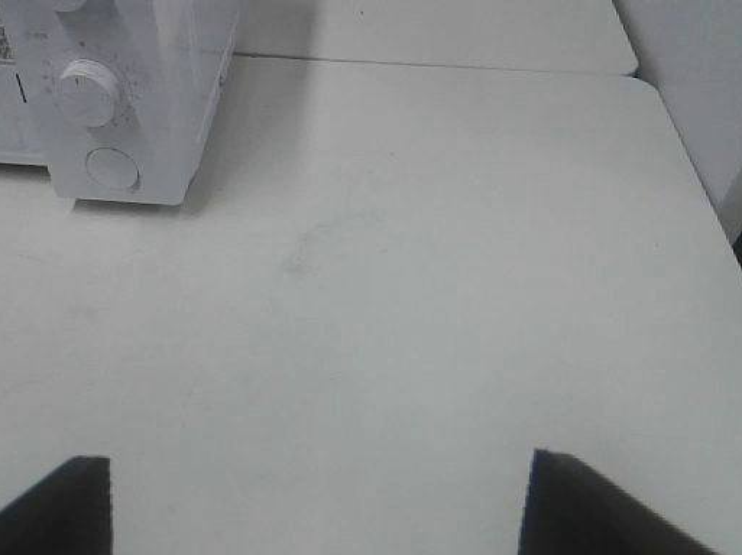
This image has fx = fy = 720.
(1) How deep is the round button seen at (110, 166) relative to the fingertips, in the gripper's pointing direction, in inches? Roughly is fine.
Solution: 16
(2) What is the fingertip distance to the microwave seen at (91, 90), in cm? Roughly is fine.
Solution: 38
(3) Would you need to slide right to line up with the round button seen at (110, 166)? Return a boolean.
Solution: False
